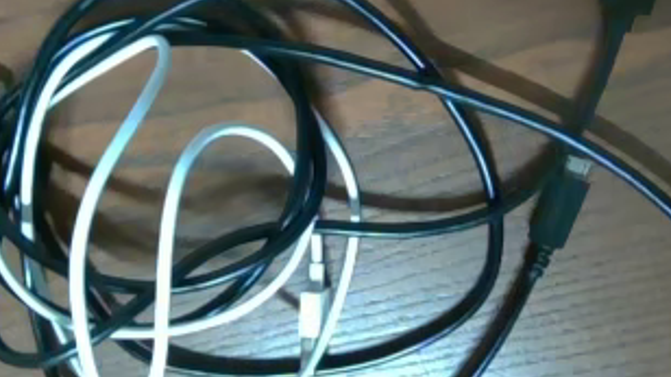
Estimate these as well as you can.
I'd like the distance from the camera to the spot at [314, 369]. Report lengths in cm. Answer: about 22.8 cm
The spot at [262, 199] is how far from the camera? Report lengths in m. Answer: about 0.223 m
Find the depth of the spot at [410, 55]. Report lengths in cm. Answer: about 20.7 cm
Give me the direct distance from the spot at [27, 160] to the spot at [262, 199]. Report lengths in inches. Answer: about 2.8 in
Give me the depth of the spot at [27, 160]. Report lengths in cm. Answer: about 21.6 cm
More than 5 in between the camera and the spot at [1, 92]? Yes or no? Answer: yes
